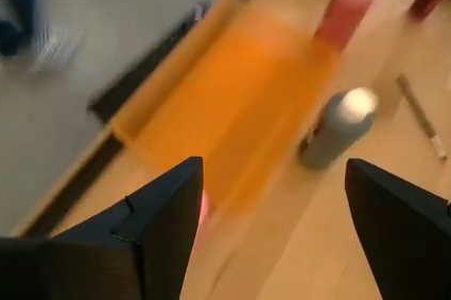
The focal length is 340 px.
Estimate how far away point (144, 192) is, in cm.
7.8
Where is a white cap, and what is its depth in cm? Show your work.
Position in the image: (358, 105)
Endpoints: (342, 119), (370, 91)
Size in pixels = √((370 − 342)² + (119 − 91)²) = 40 px
True size ≈ 3.6 cm
Distance = focal length × true size / size in pixels = 340 × 3.6 / 40 = 30.6 cm
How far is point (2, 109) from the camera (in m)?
1.341
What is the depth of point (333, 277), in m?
0.403
